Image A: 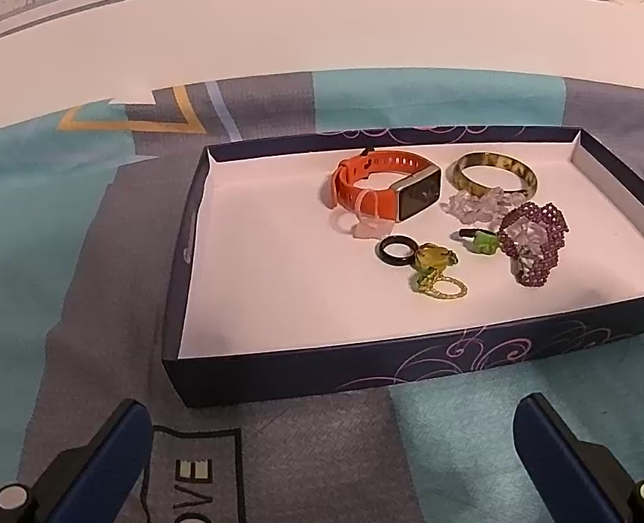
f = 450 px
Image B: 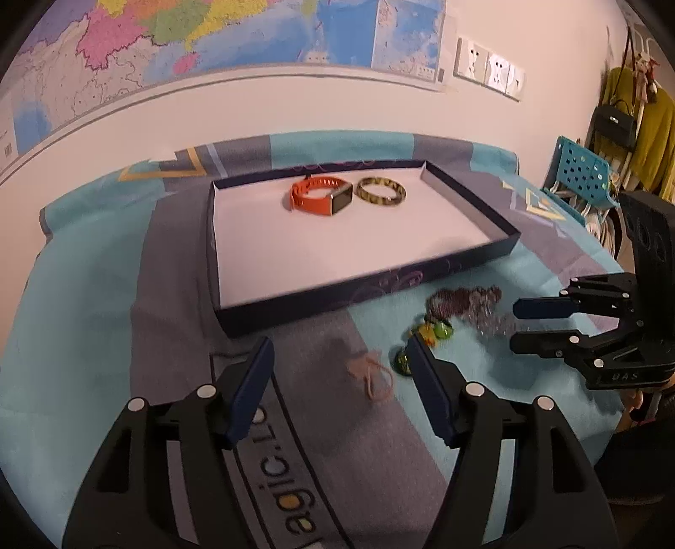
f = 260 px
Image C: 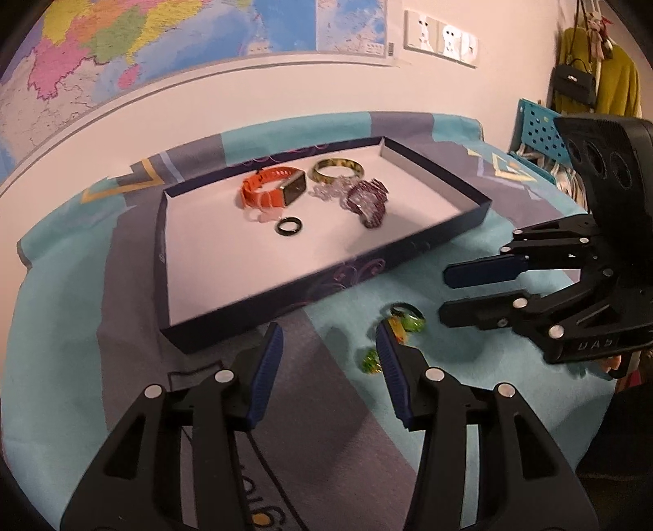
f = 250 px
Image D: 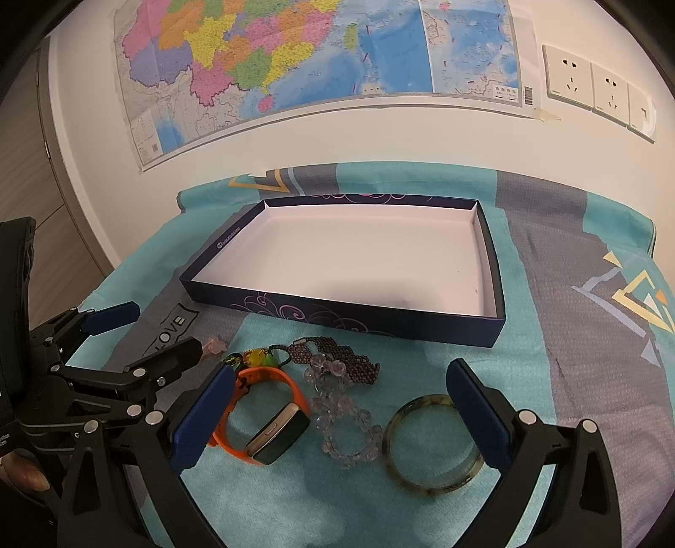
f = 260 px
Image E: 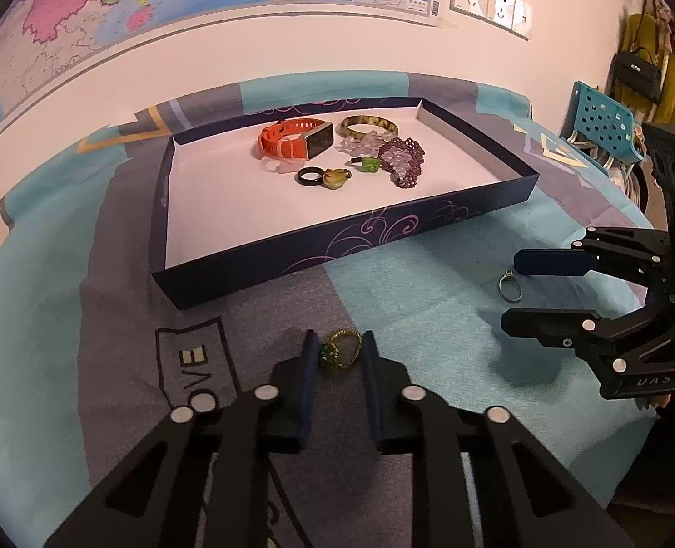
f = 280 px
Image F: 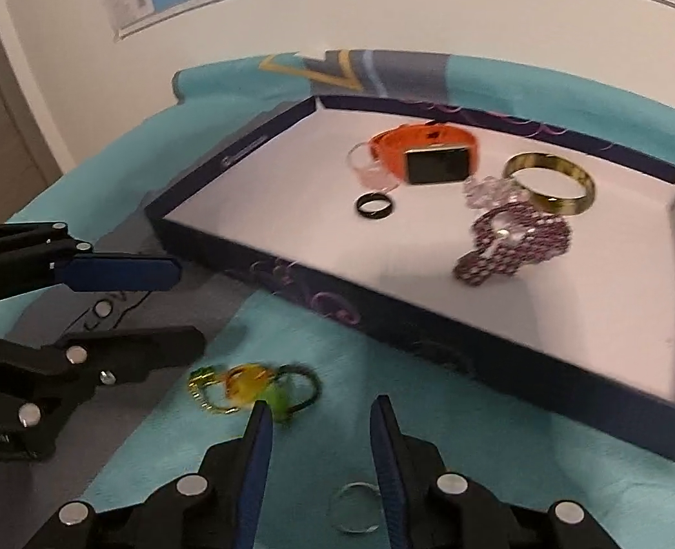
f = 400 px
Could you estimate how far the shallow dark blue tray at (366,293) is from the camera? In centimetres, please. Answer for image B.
18.2 cm from the camera.
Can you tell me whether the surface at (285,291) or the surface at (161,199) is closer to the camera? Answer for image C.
That would be the surface at (285,291).
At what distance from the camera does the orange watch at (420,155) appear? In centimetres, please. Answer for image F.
22.7 cm from the camera.
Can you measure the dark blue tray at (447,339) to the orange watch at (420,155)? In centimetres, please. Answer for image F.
13.3 cm
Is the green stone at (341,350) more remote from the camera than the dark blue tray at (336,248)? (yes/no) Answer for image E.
no
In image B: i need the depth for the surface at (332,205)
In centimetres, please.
Estimated at 25.5 cm.
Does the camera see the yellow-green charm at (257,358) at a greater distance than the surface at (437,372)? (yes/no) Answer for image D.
yes
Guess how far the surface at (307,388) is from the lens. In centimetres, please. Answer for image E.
Approximately 8.5 cm.
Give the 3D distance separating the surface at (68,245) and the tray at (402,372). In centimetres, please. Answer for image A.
Roughly 23.1 cm in a straight line.
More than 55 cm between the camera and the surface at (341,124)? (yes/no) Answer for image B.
no
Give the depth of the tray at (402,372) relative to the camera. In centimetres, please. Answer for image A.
The camera is 17.6 cm from the tray at (402,372).
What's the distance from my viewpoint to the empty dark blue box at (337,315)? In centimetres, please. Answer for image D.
Estimated at 18.7 cm.
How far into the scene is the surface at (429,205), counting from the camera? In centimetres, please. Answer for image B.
About 30.6 cm from the camera.
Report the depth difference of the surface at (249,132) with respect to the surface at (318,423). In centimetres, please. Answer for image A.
Looks like 21.9 cm.
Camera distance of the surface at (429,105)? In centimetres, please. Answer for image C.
I'd estimate 43.5 cm.
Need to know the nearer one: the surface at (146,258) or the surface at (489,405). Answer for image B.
The surface at (489,405) is closer.
